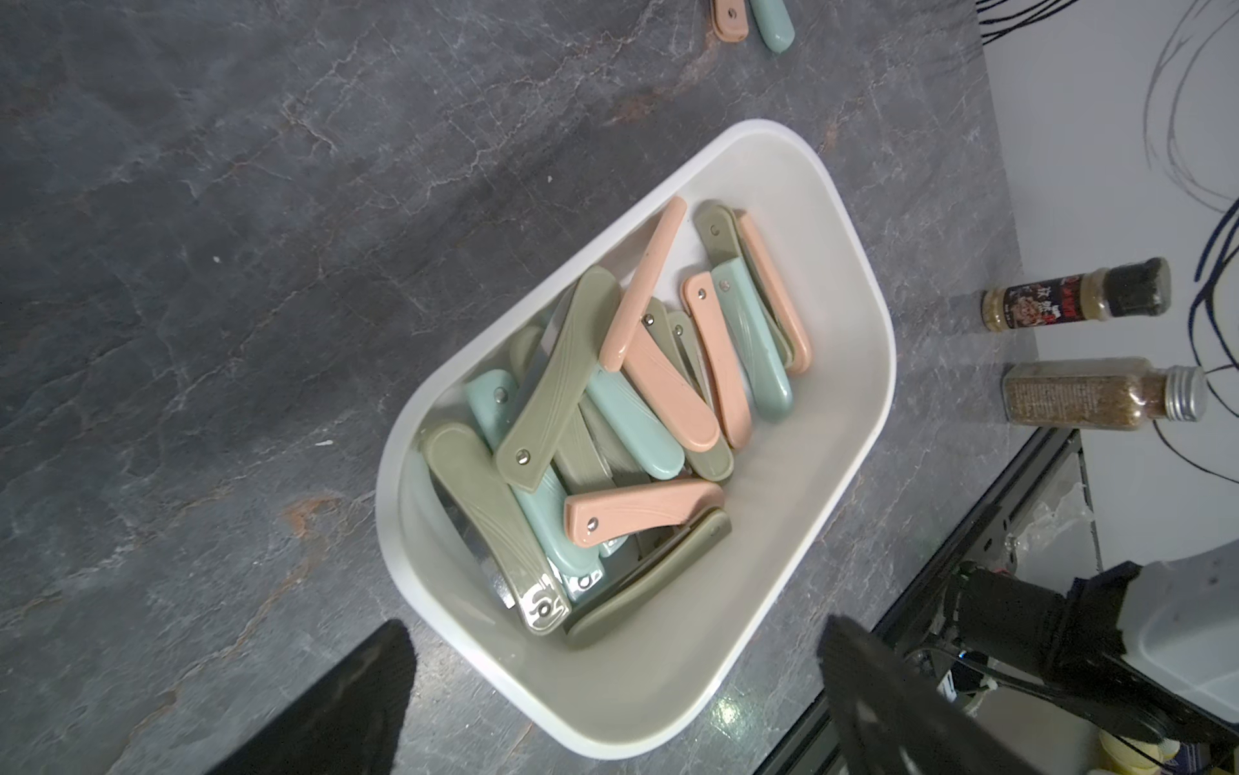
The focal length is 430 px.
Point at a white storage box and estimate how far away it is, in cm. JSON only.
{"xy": [617, 695], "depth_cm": 18.0}
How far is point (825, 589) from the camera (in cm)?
31.1
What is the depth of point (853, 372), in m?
0.250
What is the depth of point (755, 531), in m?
0.221
